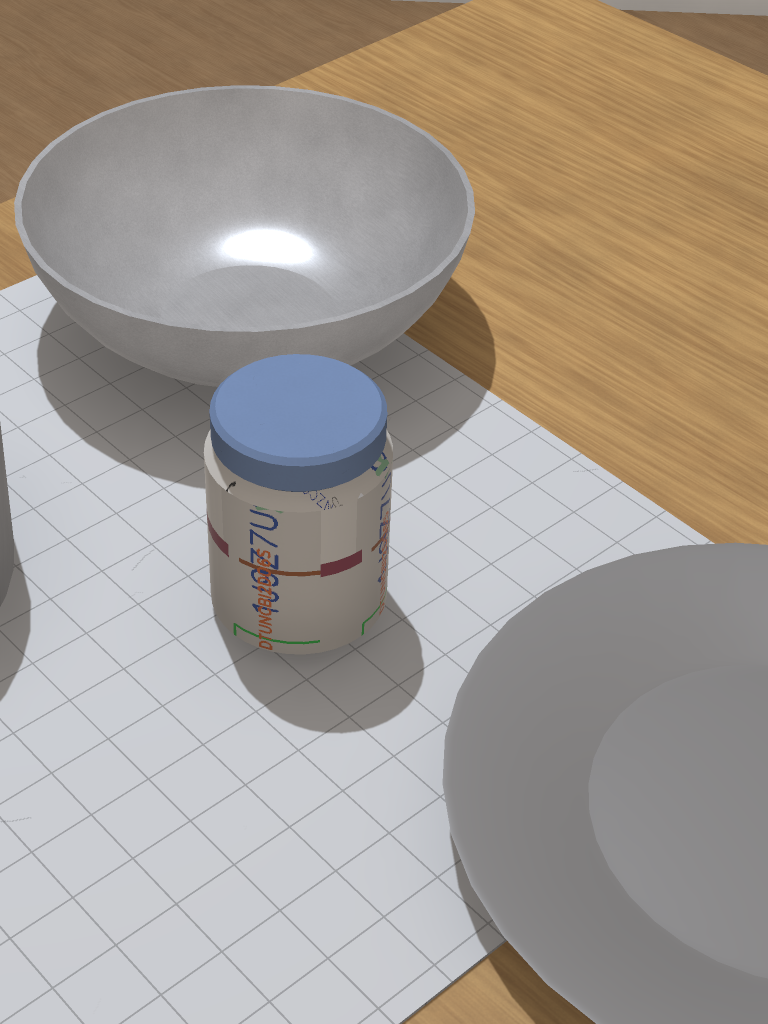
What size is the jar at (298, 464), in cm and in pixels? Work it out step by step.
Physical size ≈ 10.7 cm
Opposite edges: (298, 354), (298, 653)
Apparent size = 653 - 354 = 299 px
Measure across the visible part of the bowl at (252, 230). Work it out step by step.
Physical size ≈ 19.1 cm
Opposite edges: (32, 265), (473, 195)
Apparent size = √((473 - 32)² + (265 - 195)²) = 447 px
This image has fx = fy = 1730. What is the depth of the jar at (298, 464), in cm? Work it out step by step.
Depth = focal length × physical size / apparent size = 1730 × 10.7 / 299 = 61.9 cm
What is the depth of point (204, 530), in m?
0.68
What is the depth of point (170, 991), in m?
0.53
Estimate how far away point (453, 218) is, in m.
0.76
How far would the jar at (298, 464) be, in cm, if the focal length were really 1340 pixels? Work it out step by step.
Depth = focal length × physical size / apparent size = 1340 × 10.7 / 299 = 48.0 cm
